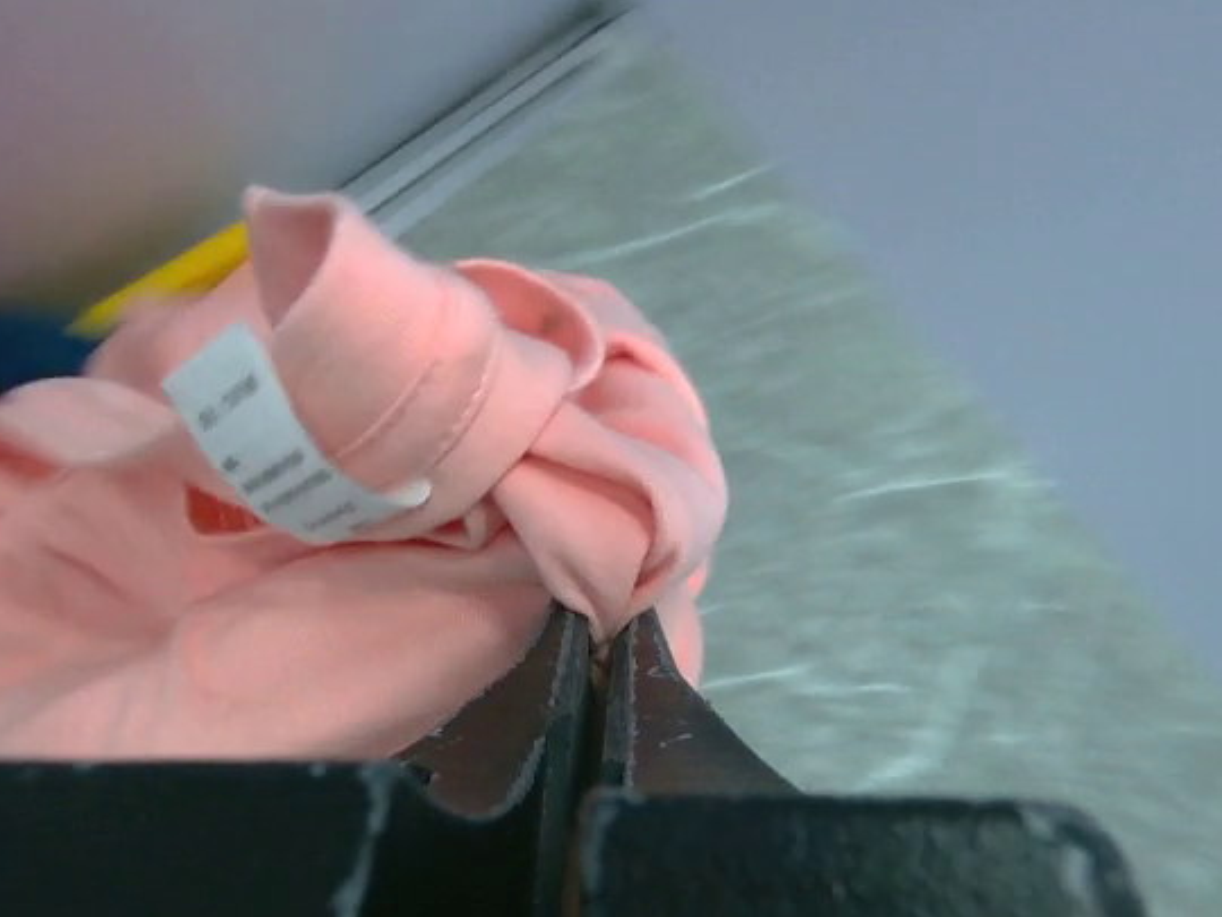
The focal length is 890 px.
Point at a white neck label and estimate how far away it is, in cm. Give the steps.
Position in the image: (270, 440)
Edges: (183, 363), (375, 529)
Size in the image = √((375 − 183)² + (529 − 363)²) = 254 px
Physical size ≈ 3.5 cm
Distance from the camera = focal length × physical size ÷ size in the image = 890 × 3.5 ÷ 254 = 12.3 cm
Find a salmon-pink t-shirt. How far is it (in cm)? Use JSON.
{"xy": [401, 573], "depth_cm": 14.5}
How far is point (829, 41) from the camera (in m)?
0.568
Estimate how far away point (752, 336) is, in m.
0.621
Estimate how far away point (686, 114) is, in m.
0.645
